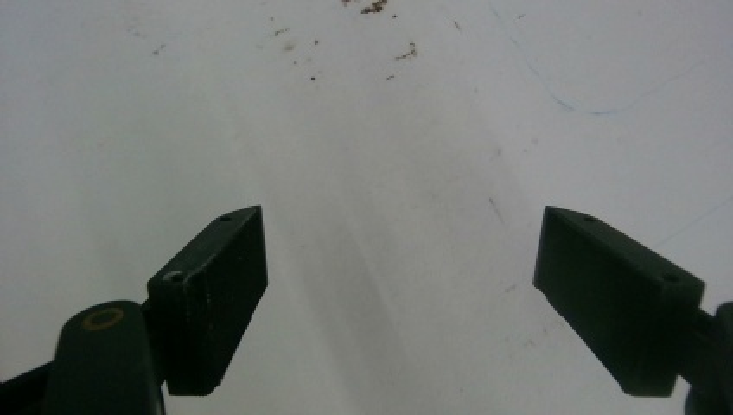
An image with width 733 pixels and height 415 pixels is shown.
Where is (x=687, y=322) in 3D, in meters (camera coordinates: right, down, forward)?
(0.057, 0.020, 0.065)

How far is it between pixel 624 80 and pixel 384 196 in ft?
0.509

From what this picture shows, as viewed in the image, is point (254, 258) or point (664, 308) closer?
point (664, 308)

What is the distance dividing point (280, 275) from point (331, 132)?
0.250 feet

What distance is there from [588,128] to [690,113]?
0.206 feet

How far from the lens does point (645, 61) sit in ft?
0.706

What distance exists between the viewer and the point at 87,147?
18.4cm

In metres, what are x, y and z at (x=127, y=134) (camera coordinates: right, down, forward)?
(-0.119, -0.037, 0.186)

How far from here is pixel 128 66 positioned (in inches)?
7.57

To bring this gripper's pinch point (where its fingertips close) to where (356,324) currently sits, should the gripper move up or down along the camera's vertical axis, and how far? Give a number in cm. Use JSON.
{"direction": "down", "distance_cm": 4.7}

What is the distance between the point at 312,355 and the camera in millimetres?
174

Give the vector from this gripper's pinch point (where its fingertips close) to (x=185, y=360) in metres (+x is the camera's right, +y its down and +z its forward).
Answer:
(-0.042, 0.019, -0.044)

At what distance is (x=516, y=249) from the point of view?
0.622 feet

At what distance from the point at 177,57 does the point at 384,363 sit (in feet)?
0.613

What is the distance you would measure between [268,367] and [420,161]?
124 millimetres

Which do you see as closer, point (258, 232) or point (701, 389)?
point (701, 389)

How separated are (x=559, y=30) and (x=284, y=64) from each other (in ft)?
0.519

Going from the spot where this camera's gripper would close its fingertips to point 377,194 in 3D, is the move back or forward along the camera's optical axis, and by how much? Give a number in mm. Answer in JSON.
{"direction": "forward", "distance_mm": 77}

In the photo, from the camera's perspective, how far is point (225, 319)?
0.077 meters

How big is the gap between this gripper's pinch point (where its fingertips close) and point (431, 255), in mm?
79

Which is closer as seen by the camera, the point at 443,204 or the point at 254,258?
the point at 254,258

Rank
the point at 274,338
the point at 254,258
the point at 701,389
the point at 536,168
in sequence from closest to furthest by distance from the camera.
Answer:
the point at 701,389 < the point at 254,258 < the point at 274,338 < the point at 536,168

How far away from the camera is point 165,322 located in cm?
6.6

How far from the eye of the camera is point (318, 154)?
0.627 ft

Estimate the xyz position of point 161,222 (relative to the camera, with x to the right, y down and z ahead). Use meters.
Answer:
(-0.098, 0.007, 0.180)

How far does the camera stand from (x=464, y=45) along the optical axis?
208mm

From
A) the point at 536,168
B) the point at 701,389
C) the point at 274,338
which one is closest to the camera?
the point at 701,389
